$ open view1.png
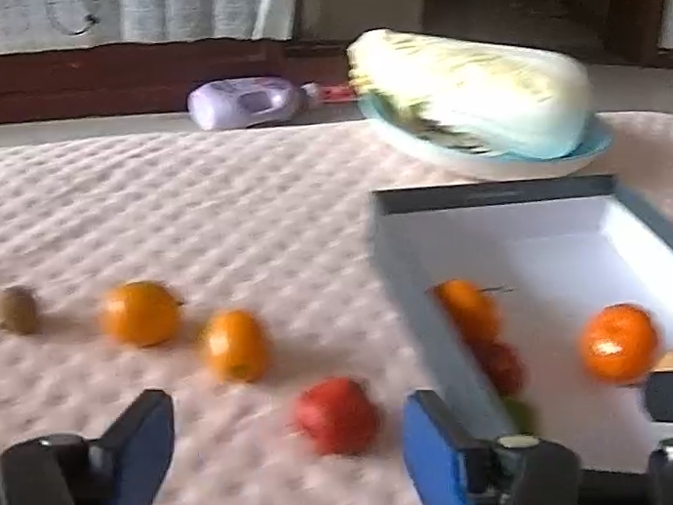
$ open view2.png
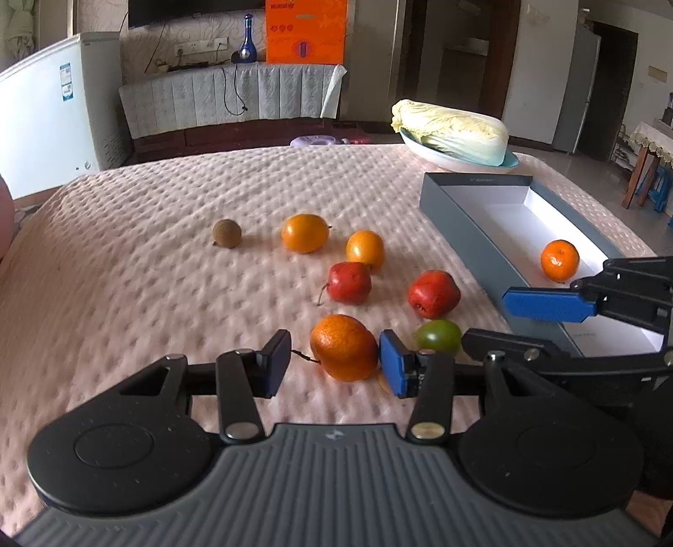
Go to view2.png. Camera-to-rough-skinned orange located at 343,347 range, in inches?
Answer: 5.7
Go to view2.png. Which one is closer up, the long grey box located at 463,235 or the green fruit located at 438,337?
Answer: green fruit
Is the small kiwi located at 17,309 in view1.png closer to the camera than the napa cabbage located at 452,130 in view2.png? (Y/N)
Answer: Y
